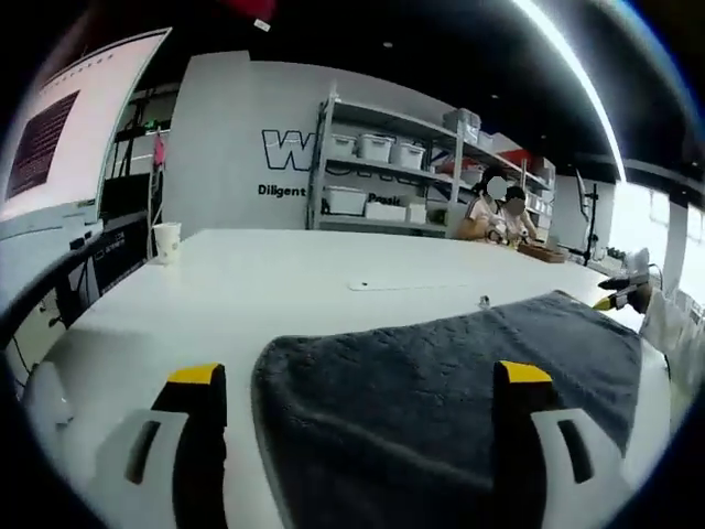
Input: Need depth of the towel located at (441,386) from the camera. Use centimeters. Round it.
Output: ~18 cm
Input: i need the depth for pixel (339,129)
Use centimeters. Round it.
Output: ~235 cm
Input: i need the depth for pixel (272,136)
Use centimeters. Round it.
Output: ~217 cm
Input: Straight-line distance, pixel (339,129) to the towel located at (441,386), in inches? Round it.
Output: ~108 in
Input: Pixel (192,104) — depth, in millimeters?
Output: ~1579 mm
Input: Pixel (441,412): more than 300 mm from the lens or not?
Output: No
